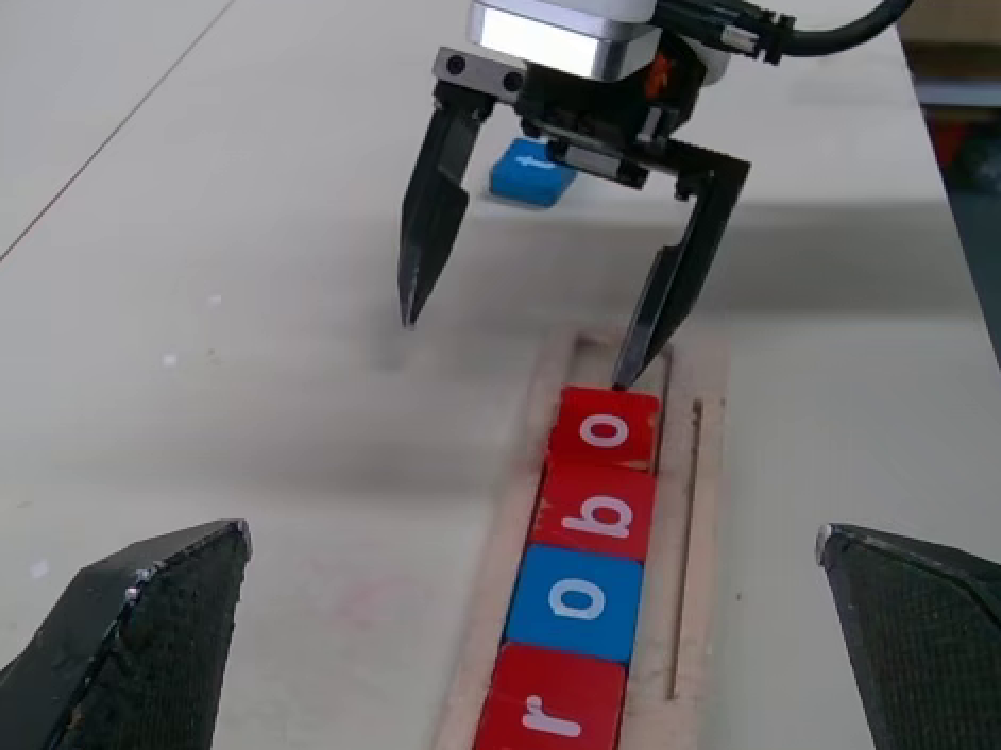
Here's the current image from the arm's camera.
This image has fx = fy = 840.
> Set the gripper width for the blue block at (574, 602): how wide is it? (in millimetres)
around 31 mm
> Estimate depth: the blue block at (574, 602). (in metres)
around 0.215 m
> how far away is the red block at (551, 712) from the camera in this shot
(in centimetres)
around 19.6 cm
